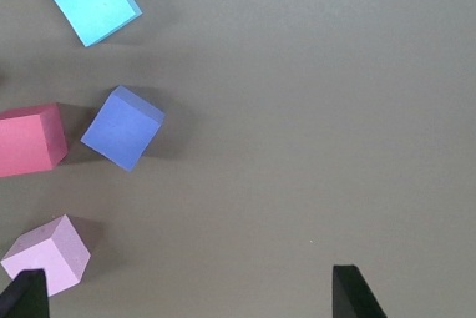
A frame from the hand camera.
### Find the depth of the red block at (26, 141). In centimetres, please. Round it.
Approx. 49 centimetres

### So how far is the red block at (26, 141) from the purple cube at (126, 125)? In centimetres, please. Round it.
Approx. 10 centimetres

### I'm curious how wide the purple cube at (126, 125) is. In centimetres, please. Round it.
Approx. 6 centimetres

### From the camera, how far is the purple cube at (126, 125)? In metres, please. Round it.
Approx. 0.49 metres

